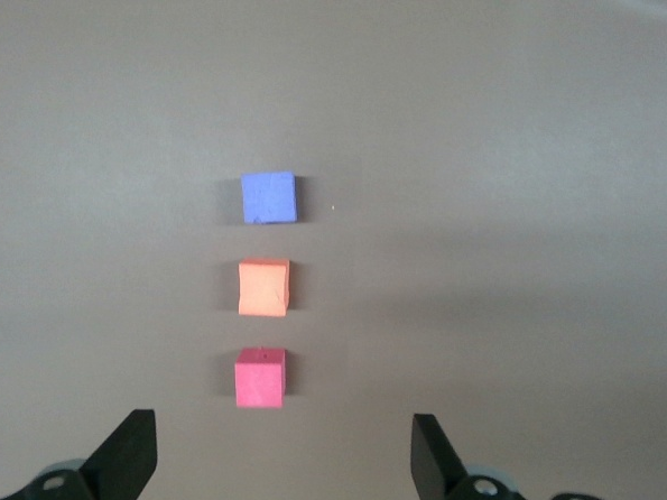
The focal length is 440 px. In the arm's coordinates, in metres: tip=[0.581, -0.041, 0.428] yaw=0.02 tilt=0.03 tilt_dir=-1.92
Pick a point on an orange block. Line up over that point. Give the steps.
Orange block: pixel (261, 275)
Going straight down, the gripper lands at: (308, 282)
Offset right in the image ≈ -0.057 m
Offset up in the image ≈ 0.016 m
Image right, in the arm's axes = (cos(yaw), sin(yaw)) = (cos(0.02), sin(0.02)) = (1.000, 0.020)
Image up, in the arm's axes = (-sin(yaw), cos(yaw)) = (-0.020, 1.000)
Move = offset right * image right + offset up * image up = -0.057 * (1.000, 0.020) + 0.016 * (-0.020, 1.000) = (-0.057, 0.015) m
New position = tip + move = (0.581, -0.041) + (-0.057, 0.015) = (0.524, -0.026) m
Length of the move = sqrt((-0.057)^2 + 0.015^2) = 0.059 m
Lined up to begin with (within 0.02 m)? 0.059 >= 0.02, so no
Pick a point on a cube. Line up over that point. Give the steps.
Cube: pixel (269, 191)
Going straight down, the gripper lands at: (308, 282)
Offset right in the image ≈ -0.043 m
Offset up in the image ≈ 0.119 m
Image right, in the arm's axes = (cos(yaw), sin(yaw)) = (cos(0.02), sin(0.02)) = (1.000, 0.020)
Image up, in the arm's axes = (-sin(yaw), cos(yaw)) = (-0.020, 1.000)
Move = offset right * image right + offset up * image up = -0.043 * (1.000, 0.020) + 0.119 * (-0.020, 1.000) = (-0.045, 0.118) m
New position = tip + move = (0.581, -0.041) + (-0.045, 0.118) = (0.536, 0.077) m
Length of the move = sqrt((-0.045)^2 + 0.118^2) = 0.126 m
Lined up to begin with (within 0.02 m)? 0.126 >= 0.02, so no
